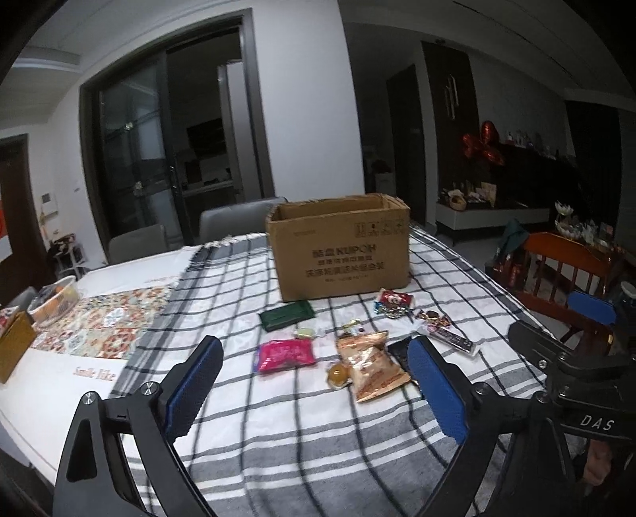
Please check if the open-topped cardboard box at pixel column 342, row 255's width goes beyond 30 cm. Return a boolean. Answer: false
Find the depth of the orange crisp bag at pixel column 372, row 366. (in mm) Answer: I'd say 256 mm.
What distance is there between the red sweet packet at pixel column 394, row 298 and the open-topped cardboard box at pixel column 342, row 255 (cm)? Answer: About 11.2 cm apart.
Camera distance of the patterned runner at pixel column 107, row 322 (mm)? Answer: Somewhere near 431 mm.
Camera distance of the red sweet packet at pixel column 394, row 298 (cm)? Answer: 38.6 cm, roughly.
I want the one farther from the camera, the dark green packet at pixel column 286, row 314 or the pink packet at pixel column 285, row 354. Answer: The dark green packet is deeper.
